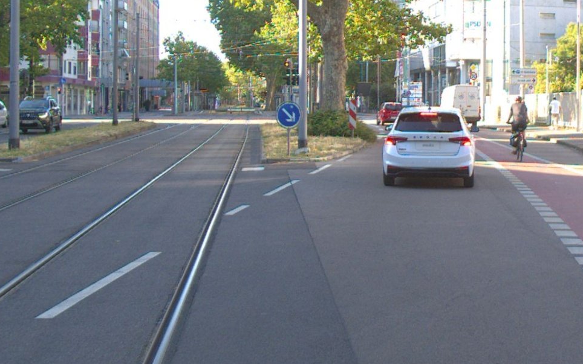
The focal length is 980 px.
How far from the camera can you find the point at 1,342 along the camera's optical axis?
659cm

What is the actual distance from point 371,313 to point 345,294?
80 centimetres

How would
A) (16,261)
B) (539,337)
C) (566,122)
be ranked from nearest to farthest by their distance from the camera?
(539,337)
(16,261)
(566,122)

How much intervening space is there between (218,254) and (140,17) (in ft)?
177

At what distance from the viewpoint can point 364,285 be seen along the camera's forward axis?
829 centimetres

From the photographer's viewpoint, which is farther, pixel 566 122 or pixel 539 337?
pixel 566 122

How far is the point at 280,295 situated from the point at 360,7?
3881 centimetres

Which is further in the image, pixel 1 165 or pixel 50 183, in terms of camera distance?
pixel 1 165

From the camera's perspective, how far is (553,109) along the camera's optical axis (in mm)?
53756

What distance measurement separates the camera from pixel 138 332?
6.80 meters

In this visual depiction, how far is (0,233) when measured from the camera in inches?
468

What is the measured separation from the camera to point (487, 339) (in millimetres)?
6464

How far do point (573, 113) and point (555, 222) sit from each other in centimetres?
4275

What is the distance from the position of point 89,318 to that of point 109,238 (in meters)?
4.25

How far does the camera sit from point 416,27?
47.6m

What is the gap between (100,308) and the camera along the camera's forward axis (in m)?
7.56

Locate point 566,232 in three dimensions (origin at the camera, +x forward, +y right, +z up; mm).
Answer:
(11706, 3350, -598)

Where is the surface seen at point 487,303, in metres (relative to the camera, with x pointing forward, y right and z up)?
(7.54, 1.52, -0.91)

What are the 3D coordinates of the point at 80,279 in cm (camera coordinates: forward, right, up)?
(881, -181, -80)

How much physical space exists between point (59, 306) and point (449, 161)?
10645 millimetres

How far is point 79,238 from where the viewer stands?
11380mm

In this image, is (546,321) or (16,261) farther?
(16,261)

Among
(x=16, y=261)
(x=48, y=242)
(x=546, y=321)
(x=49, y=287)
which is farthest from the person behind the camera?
(x=48, y=242)
